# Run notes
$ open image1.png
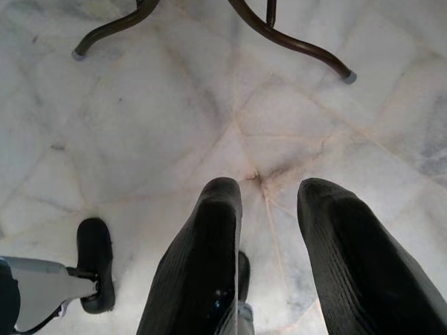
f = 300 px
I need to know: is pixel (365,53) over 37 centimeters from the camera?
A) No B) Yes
B) Yes
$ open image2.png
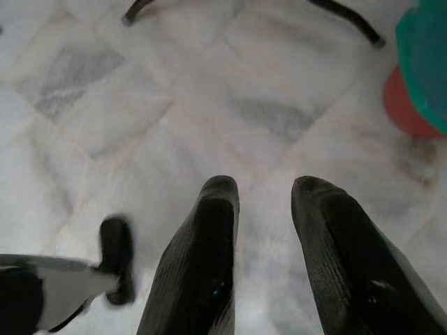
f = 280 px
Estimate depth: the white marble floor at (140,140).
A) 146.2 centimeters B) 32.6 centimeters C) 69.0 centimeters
C) 69.0 centimeters
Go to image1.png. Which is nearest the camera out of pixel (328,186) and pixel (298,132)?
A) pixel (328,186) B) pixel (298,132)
A) pixel (328,186)
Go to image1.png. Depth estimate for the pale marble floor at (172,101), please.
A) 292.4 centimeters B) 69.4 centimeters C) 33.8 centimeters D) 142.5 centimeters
B) 69.4 centimeters
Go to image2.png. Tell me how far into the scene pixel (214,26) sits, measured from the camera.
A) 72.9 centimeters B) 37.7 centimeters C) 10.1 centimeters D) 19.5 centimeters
A) 72.9 centimeters
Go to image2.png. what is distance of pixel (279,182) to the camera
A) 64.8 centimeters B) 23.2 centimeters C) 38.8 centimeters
A) 64.8 centimeters
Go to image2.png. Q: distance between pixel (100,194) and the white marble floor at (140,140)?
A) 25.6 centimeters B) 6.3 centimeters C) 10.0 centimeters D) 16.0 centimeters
D) 16.0 centimeters
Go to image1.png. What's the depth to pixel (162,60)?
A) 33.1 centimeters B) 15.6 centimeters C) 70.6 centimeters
C) 70.6 centimeters
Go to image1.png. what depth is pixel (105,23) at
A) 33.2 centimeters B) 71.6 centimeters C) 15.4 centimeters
B) 71.6 centimeters
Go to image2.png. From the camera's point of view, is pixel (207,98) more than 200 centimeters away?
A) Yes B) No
B) No
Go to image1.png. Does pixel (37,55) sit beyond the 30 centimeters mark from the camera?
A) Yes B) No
A) Yes
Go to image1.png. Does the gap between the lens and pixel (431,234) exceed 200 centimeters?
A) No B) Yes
A) No
